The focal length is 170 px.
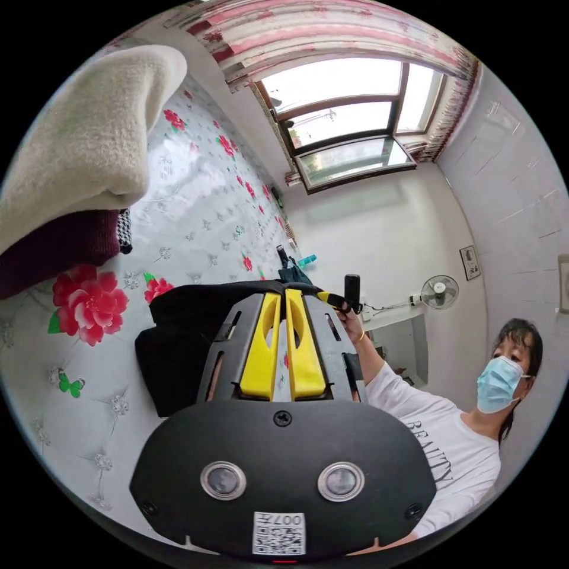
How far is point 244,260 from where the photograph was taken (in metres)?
0.75

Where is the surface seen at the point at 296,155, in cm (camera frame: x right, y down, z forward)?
(12.2, -173.5, 175.3)

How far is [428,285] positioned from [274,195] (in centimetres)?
227.3

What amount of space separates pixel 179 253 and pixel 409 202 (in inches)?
103.79

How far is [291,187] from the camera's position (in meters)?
2.14

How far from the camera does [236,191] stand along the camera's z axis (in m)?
0.88

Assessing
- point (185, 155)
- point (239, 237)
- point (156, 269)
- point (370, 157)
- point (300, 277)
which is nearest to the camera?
point (156, 269)

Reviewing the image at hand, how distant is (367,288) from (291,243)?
1123 mm

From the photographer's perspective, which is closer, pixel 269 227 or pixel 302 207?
pixel 269 227

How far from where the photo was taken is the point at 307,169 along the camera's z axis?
6.083 feet

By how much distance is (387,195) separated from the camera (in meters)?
1.82

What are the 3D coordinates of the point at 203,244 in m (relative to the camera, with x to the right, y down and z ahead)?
(-0.273, -0.147, 0.494)

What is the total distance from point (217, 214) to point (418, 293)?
7.571 ft

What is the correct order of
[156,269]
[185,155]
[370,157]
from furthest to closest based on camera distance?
[370,157]
[185,155]
[156,269]

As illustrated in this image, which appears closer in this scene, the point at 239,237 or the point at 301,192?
the point at 239,237

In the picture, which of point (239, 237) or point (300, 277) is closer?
point (239, 237)

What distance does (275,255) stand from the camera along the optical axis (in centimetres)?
128.2

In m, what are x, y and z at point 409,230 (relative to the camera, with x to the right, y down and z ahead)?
(1.627, -0.781, 1.765)

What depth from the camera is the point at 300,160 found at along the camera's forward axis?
175.0 cm

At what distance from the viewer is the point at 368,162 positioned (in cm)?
171.3

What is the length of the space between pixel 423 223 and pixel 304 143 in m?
1.92

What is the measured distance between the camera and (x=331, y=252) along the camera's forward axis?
2.10 metres

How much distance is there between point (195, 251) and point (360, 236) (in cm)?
203.4
